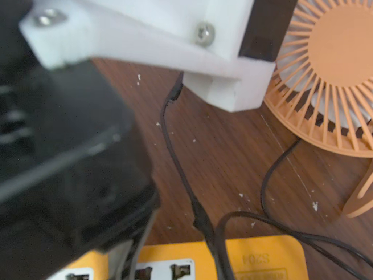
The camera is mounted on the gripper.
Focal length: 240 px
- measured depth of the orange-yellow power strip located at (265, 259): 11.9 cm
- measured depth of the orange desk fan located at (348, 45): 11.7 cm
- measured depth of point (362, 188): 15.9 cm
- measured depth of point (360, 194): 15.7 cm
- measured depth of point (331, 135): 15.5 cm
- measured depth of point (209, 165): 17.8 cm
